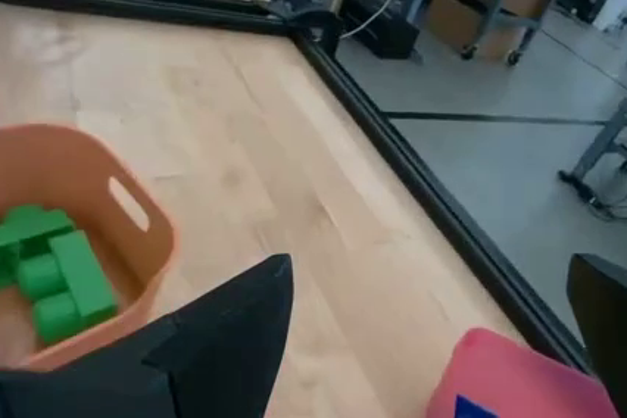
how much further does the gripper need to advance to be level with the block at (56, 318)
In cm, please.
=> The block at (56, 318) is 12.1 cm ahead.
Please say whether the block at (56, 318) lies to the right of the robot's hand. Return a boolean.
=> False
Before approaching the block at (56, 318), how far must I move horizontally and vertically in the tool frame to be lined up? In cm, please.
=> Move 19.1 cm left and 10.1 cm down.
